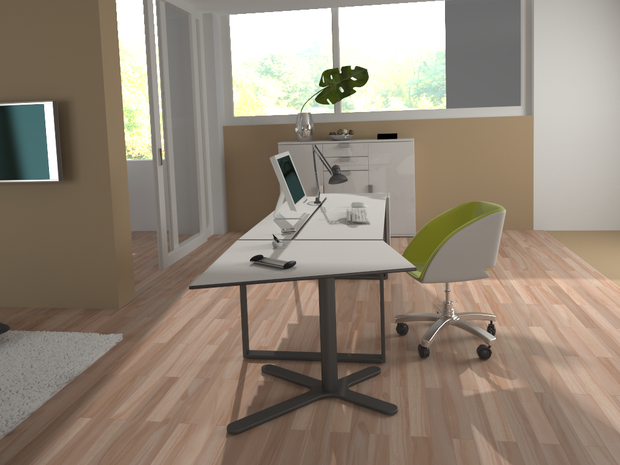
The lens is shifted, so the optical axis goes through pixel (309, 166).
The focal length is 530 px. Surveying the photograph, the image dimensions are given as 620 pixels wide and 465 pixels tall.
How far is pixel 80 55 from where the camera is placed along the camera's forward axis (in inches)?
149

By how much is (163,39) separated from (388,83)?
263 centimetres

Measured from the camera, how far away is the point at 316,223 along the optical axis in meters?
3.34

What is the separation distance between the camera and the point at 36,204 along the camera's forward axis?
3.95 meters

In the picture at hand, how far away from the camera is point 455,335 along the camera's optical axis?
325 centimetres

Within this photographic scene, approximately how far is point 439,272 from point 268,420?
46.8 inches

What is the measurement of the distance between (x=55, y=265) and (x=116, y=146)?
1.01m

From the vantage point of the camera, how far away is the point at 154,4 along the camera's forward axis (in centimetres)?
492

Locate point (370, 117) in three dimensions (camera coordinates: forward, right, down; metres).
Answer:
(6.34, 0.72, -0.58)

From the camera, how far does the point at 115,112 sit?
155 inches

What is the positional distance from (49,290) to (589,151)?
552cm

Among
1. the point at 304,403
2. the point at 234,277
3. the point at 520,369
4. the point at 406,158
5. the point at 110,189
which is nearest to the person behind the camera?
the point at 234,277

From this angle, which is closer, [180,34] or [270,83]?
[180,34]

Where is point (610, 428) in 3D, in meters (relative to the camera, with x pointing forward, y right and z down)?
(2.25, 1.27, 1.11)

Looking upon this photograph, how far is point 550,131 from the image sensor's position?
5955mm

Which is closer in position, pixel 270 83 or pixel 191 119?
pixel 191 119

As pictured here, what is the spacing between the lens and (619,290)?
396 centimetres

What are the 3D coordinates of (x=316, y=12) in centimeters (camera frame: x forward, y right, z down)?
(633, 8, -183)

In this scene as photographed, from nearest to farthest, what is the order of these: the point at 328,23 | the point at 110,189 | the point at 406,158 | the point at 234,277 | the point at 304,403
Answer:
the point at 234,277, the point at 304,403, the point at 110,189, the point at 406,158, the point at 328,23

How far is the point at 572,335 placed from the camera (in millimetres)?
3203

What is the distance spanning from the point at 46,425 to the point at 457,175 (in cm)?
485

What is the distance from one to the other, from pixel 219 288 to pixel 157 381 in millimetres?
1542

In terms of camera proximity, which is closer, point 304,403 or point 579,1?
point 304,403
